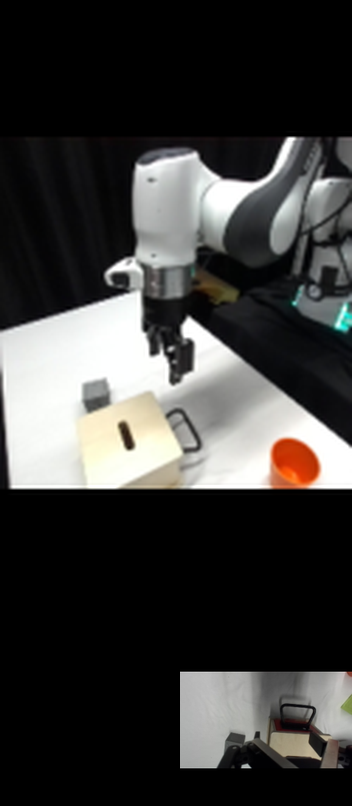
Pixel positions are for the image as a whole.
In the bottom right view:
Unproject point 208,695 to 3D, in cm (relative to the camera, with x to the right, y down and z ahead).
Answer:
(-18.4, -8.3, 29.2)

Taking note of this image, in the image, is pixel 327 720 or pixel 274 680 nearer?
pixel 274 680

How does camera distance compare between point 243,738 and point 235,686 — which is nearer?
point 235,686

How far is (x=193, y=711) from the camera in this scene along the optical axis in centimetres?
31.2

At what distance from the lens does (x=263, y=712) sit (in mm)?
318

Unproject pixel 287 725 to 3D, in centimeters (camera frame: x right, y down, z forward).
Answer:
(5.9, 1.1, 26.6)

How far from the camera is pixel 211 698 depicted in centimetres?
29.6

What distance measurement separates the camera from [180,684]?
27.9cm

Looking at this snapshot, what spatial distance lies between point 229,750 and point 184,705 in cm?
32.1

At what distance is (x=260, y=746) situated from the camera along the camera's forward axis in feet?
0.320

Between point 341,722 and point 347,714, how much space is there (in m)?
0.034

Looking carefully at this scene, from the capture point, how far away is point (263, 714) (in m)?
0.321

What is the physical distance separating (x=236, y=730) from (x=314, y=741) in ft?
0.904

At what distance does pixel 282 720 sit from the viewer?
0.869 ft

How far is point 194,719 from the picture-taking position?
0.323 metres

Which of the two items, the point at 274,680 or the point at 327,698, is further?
the point at 327,698
